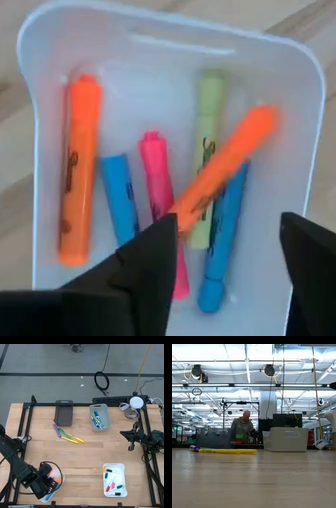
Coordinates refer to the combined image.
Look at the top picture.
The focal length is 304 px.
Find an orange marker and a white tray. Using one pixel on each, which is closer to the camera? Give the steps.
Orange marker: pixel (225, 164), depth ≈ 19.6 cm
White tray: pixel (310, 101), depth ≈ 16.2 cm
Depths: 16.2 < 19.6
Closer: white tray
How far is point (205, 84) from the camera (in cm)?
20.9
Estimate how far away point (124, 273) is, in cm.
6.4
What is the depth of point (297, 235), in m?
0.09
